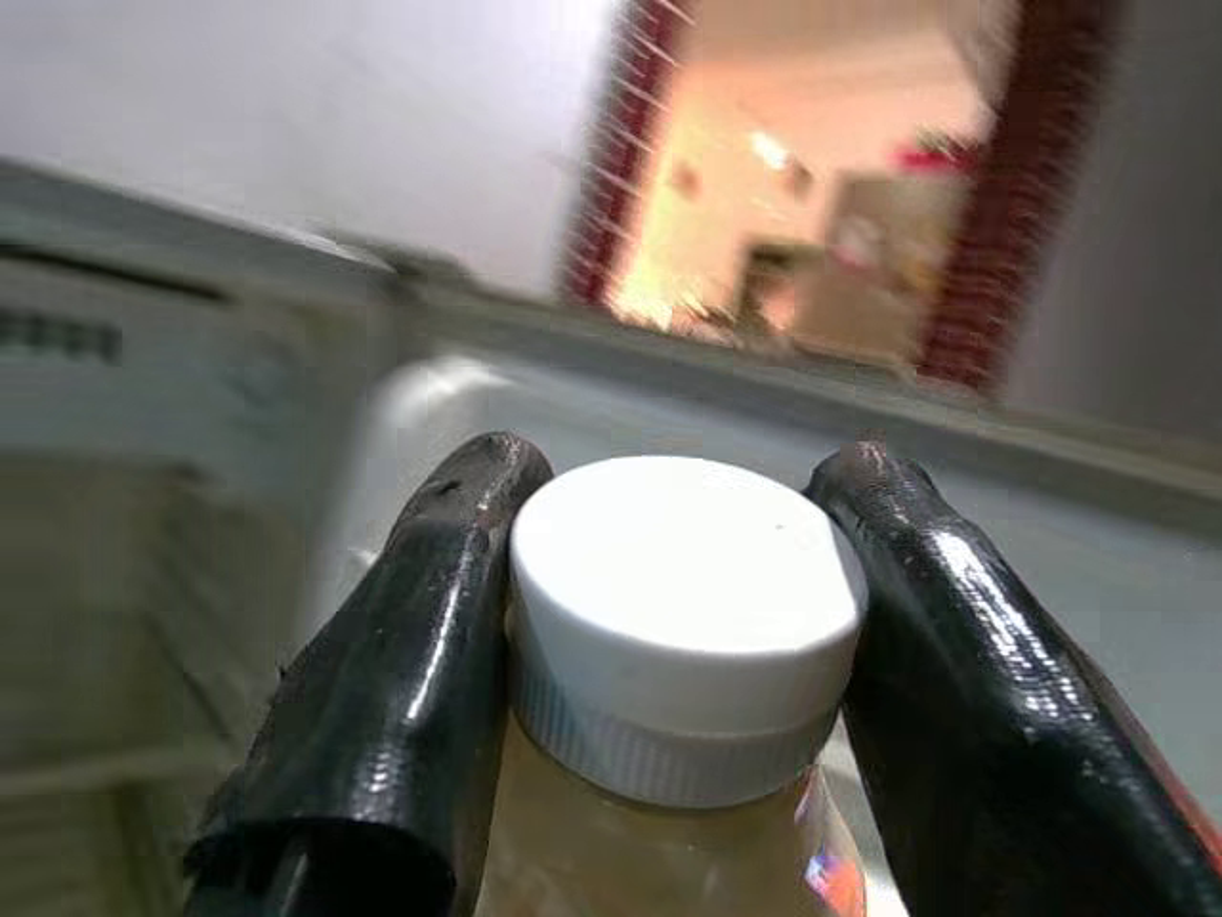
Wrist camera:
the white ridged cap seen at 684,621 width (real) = 3.2 centimetres
